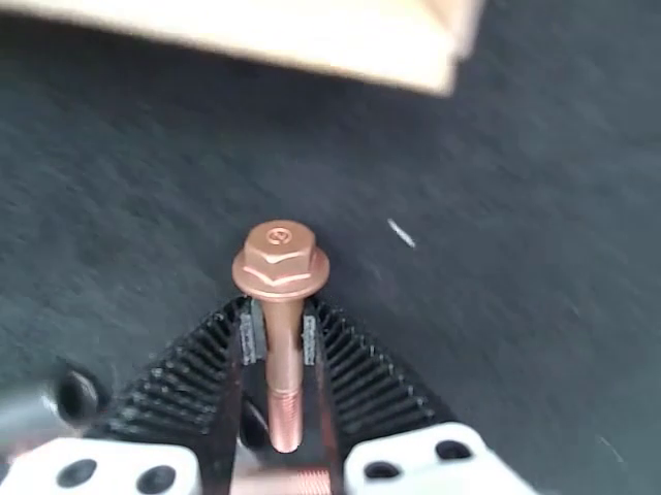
The copper bolt at column 279, row 270 lies at roughly 11 cm from the camera.
Looking through the camera, the point at column 545, row 142 is about 12 cm away.
The point at column 494, row 427 sits 16 cm from the camera.
From the lens, the point at column 198, row 119 is about 12 cm away.
Taking depth into account, the copper bolt at column 279, row 270 and the point at column 198, row 119 are 4 cm apart.
The vector from the point at column 28, row 50 to the point at column 651, row 293 has a length of 18 cm.
Comparing the point at column 28, row 50 and the point at column 651, row 293, the smaller distance from the camera belongs to the point at column 28, row 50.
